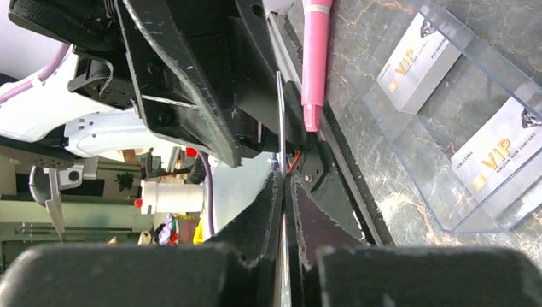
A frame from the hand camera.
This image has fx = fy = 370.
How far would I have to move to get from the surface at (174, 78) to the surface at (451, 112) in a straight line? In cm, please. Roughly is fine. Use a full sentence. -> The real-world distance between the surface at (174, 78) and the surface at (451, 112) is approximately 24 cm.
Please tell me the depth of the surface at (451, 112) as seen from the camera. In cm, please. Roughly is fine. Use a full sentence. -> The camera's distance to the surface at (451, 112) comes out to 32 cm.
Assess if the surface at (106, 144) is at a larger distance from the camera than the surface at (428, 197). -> yes
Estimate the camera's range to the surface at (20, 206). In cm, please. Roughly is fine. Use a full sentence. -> Measured from the camera, the surface at (20, 206) is 520 cm away.
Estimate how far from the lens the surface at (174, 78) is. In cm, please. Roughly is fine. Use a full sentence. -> From the lens, the surface at (174, 78) is about 21 cm away.
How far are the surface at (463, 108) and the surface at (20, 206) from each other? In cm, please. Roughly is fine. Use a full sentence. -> A string stretched from the surface at (463, 108) to the surface at (20, 206) would measure 611 cm.
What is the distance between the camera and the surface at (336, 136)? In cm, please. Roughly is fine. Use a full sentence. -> In camera coordinates, the surface at (336, 136) has a depth of 48 cm.
